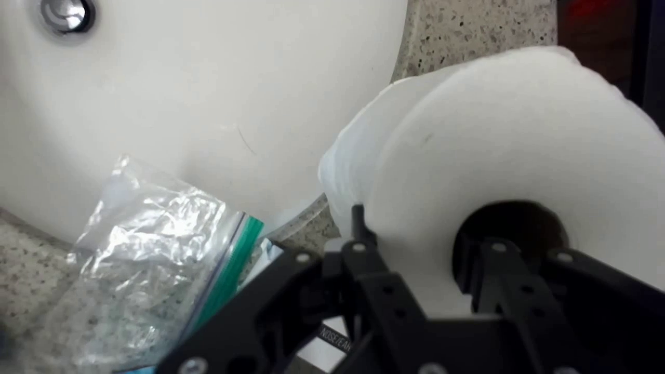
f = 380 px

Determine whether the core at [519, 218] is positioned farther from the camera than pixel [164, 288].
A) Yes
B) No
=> B) No
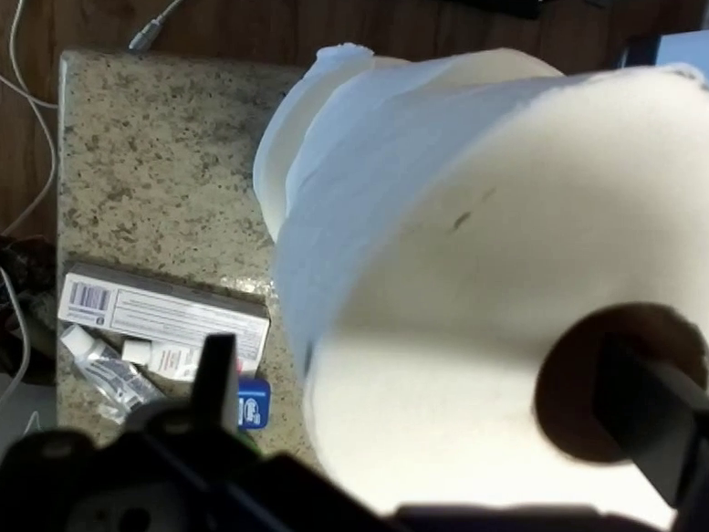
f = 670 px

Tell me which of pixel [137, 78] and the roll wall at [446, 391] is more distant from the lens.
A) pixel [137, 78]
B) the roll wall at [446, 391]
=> A) pixel [137, 78]
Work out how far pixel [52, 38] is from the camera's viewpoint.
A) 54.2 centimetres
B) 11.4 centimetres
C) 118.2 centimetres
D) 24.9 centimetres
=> C) 118.2 centimetres
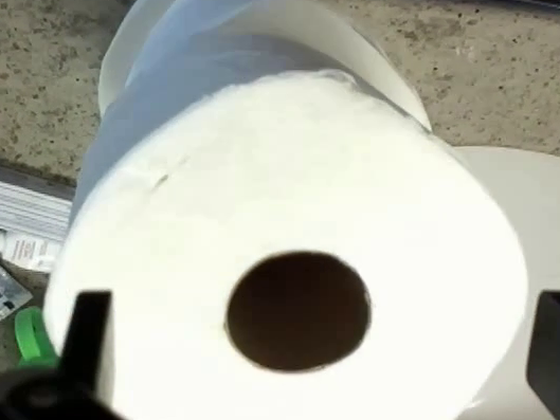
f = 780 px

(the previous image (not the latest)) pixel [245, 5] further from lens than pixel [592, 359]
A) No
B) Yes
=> B) Yes
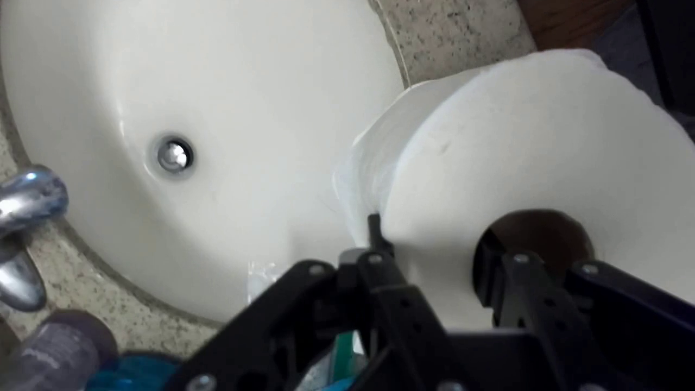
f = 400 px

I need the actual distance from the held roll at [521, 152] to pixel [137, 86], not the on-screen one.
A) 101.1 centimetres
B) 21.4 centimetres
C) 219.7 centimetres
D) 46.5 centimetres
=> D) 46.5 centimetres
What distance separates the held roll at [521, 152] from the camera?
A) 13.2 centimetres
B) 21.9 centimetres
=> A) 13.2 centimetres
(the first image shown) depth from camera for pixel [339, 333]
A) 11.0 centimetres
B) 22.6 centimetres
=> B) 22.6 centimetres
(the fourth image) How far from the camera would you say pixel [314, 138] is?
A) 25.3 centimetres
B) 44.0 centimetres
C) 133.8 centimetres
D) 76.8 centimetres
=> B) 44.0 centimetres
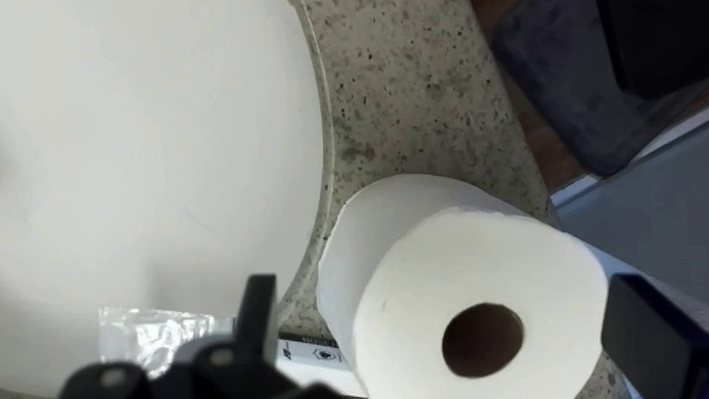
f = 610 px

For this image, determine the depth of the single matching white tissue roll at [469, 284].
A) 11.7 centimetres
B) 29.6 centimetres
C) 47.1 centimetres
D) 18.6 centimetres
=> B) 29.6 centimetres
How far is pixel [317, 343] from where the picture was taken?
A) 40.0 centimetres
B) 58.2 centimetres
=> A) 40.0 centimetres
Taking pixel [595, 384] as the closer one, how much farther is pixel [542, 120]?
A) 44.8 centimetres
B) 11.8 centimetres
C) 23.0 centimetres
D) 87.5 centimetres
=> D) 87.5 centimetres
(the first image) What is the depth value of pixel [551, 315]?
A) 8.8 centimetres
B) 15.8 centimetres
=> A) 8.8 centimetres
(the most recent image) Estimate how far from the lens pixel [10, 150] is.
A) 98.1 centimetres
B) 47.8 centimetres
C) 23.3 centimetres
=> B) 47.8 centimetres
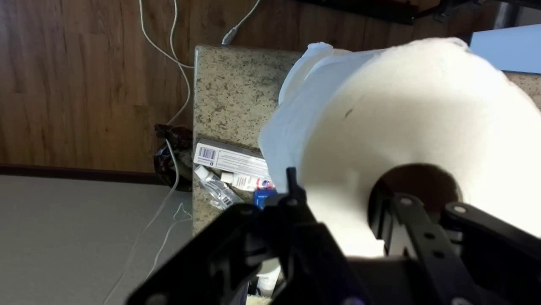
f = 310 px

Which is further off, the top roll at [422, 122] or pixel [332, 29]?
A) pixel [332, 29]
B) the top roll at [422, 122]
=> A) pixel [332, 29]
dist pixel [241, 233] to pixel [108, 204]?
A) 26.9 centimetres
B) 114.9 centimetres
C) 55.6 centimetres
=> B) 114.9 centimetres
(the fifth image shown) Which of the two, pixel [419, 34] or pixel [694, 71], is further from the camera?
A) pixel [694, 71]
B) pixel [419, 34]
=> A) pixel [694, 71]
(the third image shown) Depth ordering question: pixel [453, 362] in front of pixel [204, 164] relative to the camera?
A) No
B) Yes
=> A) No
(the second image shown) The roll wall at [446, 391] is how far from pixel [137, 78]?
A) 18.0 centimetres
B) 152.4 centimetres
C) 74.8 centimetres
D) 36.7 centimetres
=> D) 36.7 centimetres
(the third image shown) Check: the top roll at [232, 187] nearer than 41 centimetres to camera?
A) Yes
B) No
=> A) Yes
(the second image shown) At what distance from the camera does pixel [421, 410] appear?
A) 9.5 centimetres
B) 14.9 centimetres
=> B) 14.9 centimetres
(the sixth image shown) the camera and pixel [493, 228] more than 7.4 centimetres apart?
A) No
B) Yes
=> B) Yes
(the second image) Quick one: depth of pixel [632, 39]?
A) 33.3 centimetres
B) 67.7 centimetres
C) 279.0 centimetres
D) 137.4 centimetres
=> D) 137.4 centimetres
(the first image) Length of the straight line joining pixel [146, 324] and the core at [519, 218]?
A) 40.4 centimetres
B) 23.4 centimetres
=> B) 23.4 centimetres
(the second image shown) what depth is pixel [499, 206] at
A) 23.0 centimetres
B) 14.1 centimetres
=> B) 14.1 centimetres
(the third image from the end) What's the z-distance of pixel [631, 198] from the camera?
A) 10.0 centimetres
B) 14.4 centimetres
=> B) 14.4 centimetres
